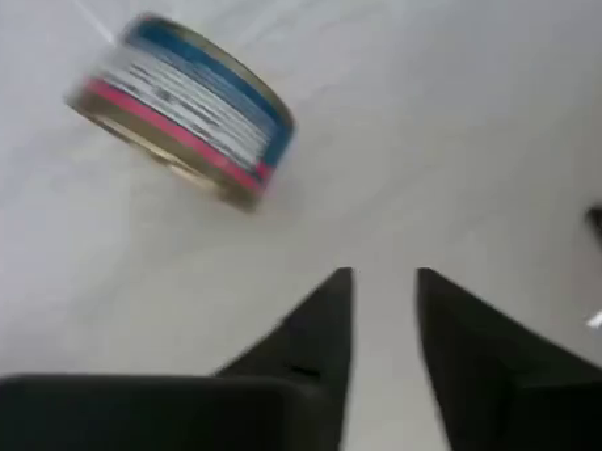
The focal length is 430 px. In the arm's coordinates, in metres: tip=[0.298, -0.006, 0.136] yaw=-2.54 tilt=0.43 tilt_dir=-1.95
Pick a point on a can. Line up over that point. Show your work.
Can: at (169, 95)
Spot straight below the gripper: (270, 226)
Gap right in the picture ~ -0.050 m
Gap up in the picture ~ 0.058 m
Picture right, in the arm's axes = (cos(yaw), sin(yaw)) = (cos(-2.54), sin(-2.54)) = (-0.824, -0.566)
Picture up, in the arm's axes = (-sin(yaw), cos(yaw)) = (0.566, -0.824)
Move = gap right * picture right + gap up * picture up = -0.050 * (-0.824, -0.566) + 0.058 * (0.566, -0.824) = (0.074, -0.019) m
New position = tip + move = (0.298, -0.006) + (0.074, -0.019) = (0.372, -0.025) m
Length of the move = sqrt(0.074**2 + (-0.019)**2) = 0.076 m
Lined up to begin with (within 0.02 m)? 0.076 >= 0.02, so no
